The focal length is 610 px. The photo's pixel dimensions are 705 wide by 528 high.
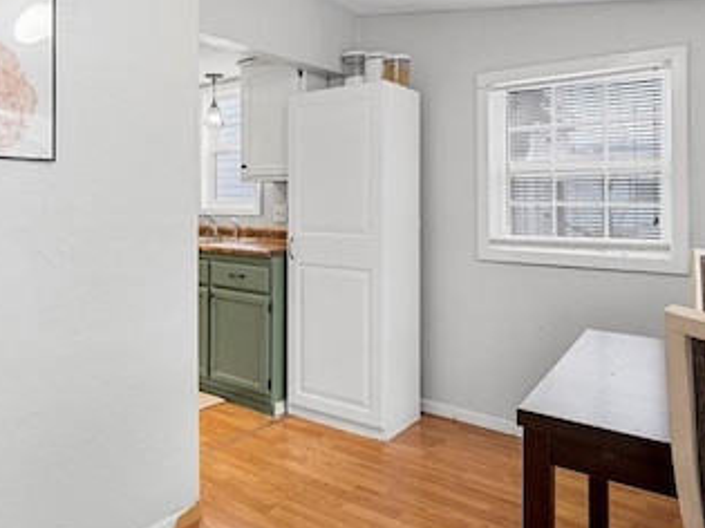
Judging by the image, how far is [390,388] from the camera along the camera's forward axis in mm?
3214

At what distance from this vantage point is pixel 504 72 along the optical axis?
322 centimetres

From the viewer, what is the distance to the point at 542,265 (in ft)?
10.6

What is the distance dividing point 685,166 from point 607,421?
201cm

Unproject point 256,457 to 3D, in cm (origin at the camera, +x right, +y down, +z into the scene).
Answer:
(-47, 90, 293)

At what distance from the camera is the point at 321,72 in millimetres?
3387

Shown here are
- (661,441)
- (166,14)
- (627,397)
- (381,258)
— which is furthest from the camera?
(381,258)

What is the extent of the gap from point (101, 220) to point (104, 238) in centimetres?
6

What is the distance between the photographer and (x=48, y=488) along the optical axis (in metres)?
1.82

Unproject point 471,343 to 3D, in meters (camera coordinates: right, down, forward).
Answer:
(0.61, 0.41, 3.47)

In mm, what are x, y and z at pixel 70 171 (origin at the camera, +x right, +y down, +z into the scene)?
(-885, -291, 1789)

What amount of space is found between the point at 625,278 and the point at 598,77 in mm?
976

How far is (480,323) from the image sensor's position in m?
3.43

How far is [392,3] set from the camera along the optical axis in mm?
3195

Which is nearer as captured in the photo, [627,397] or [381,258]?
[627,397]

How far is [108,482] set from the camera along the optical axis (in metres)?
2.01

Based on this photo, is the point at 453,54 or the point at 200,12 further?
the point at 453,54

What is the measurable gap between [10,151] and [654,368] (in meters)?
1.88

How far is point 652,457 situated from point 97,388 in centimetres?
154

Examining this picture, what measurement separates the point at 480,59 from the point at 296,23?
1.00m

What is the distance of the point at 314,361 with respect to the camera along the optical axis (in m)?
3.35

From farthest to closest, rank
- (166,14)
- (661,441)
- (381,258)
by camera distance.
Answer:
(381,258) > (166,14) > (661,441)

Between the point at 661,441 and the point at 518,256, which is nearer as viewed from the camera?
the point at 661,441
